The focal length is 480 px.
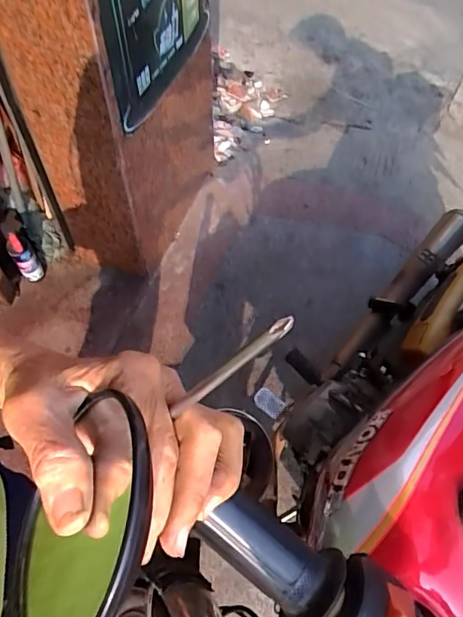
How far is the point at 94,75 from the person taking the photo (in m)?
0.98

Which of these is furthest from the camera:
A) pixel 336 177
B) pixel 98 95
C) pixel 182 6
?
pixel 336 177

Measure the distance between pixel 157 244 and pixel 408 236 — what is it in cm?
87.6

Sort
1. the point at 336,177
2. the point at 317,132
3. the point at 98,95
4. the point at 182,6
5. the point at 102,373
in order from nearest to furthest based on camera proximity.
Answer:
the point at 102,373 → the point at 98,95 → the point at 182,6 → the point at 336,177 → the point at 317,132

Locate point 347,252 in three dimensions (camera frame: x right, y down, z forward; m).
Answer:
(0.421, -0.204, 1.723)

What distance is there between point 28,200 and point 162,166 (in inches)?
16.25

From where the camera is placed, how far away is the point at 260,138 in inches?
82.82

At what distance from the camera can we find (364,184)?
6.346 feet

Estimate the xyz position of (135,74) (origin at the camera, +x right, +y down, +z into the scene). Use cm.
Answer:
(-21.7, -53.6, 109.8)

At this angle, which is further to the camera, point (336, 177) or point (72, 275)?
point (336, 177)

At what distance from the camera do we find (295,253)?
1.76m

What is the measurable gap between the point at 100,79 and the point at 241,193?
0.88 meters

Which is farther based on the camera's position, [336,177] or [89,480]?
[336,177]

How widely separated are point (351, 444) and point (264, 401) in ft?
1.56

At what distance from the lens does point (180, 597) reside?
79.1 cm

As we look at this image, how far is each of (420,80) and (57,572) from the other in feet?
8.45

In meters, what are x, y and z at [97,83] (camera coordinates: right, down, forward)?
(-0.274, -0.464, 0.996)

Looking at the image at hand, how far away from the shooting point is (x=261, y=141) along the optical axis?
2.09 meters

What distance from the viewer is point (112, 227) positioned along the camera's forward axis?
4.521ft

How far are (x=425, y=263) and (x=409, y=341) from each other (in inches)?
18.48

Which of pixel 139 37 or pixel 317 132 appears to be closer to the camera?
pixel 139 37

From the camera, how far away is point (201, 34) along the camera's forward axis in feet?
4.49

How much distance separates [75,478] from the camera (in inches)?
7.75
